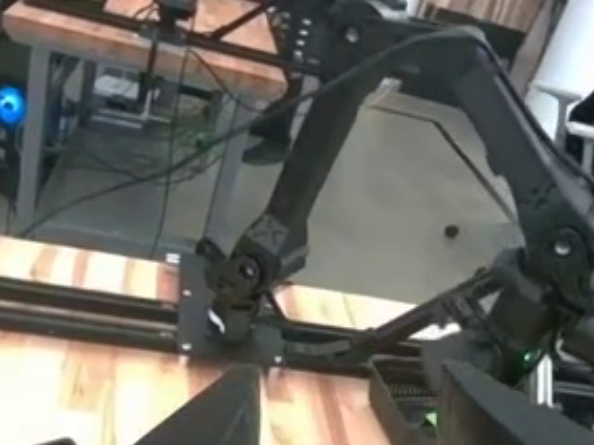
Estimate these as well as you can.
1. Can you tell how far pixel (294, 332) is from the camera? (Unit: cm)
83.0 cm
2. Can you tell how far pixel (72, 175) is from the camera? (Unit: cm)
266.5 cm
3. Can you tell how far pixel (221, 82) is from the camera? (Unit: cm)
188.1 cm
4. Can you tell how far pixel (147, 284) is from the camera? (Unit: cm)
86.8 cm
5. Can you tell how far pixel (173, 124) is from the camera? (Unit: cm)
293.7 cm
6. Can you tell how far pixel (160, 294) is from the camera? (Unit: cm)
85.4 cm
